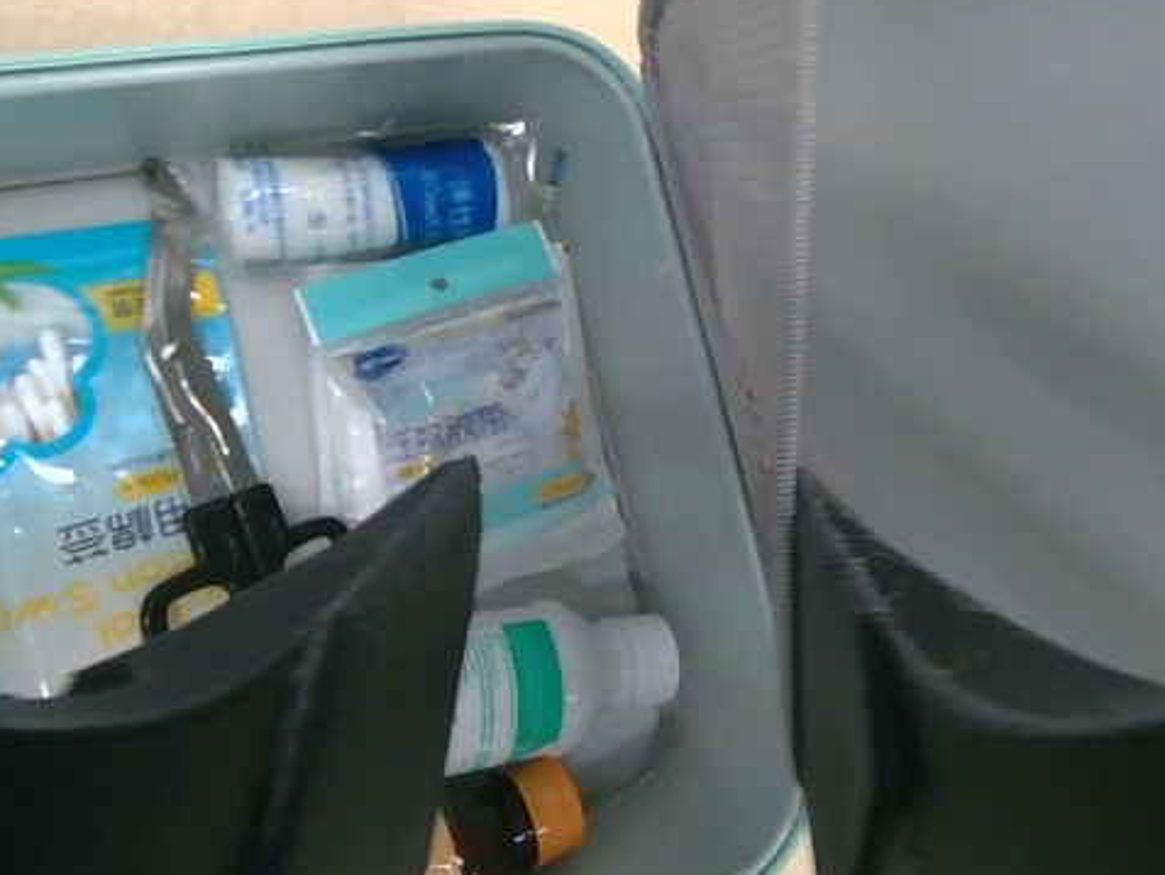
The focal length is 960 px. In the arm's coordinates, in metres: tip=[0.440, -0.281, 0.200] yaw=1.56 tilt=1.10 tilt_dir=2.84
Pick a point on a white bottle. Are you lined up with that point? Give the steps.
White bottle: pixel (548, 670)
Spot straight below the gripper: (380, 491)
Offset right in the picture ≈ 0.046 m
Offset up in the picture ≈ -0.052 m
Picture right, in the arm's axes = (cos(yaw), sin(yaw)) = (cos(1.56), sin(1.56)) = (0.011, 1.000)
Picture up, in the arm's axes = (-sin(yaw), cos(yaw)) = (-1.000, 0.011)
Move = offset right × picture right + offset up × picture up = 0.046 × (0.011, 1.000) + (-0.052) × (-1.000, 0.011) = (0.053, 0.045) m
New position = tip + move = (0.440, -0.281) + (0.053, 0.045) = (0.493, -0.236) m
Length of the move = √(0.053² + 0.045²) = 0.070 m
Lined up (within 0.02 m)? 0.070 ≥ 0.02, so no
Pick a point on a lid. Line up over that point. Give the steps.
Lid: pixel (548, 788)
Spot straight below the gripper: (380, 491)
Offset right in the picture ≈ 0.050 m
Offset up in the picture ≈ -0.086 m
Picture right, in the arm's axes = (cos(yaw), sin(yaw)) = (cos(1.56), sin(1.56)) = (0.011, 1.000)
Picture up, in the arm's axes = (-sin(yaw), cos(yaw)) = (-1.000, 0.011)
Move = offset right × picture right + offset up × picture up = 0.050 × (0.011, 1.000) + (-0.086) × (-1.000, 0.011) = (0.087, 0.049) m
New position = tip + move = (0.440, -0.281) + (0.087, 0.049) = (0.527, -0.232) m
Length of the move = √(0.087² + 0.049²) = 0.100 m
Lined up before the move (within 0.02 m)? 0.100 ≥ 0.02, so no
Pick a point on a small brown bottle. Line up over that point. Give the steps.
Small brown bottle: pixel (509, 820)
Spot straight below the gripper: (380, 491)
Offset right in the picture ≈ 0.037 m
Offset up in the picture ≈ -0.093 m
Picture right, in the arm's axes = (cos(yaw), sin(yaw)) = (cos(1.56), sin(1.56)) = (0.011, 1.000)
Picture up, in the arm's axes = (-sin(yaw), cos(yaw)) = (-1.000, 0.011)
Move = offset right × picture right + offset up × picture up = 0.037 × (0.011, 1.000) + (-0.093) × (-1.000, 0.011) = (0.093, 0.036) m
New position = tip + move = (0.440, -0.281) + (0.093, 0.036) = (0.533, -0.245) m
Length of the move = √(0.093² + 0.036²) = 0.100 m
Lined up before the move (within 0.02 m)? 0.100 ≥ 0.02, so no
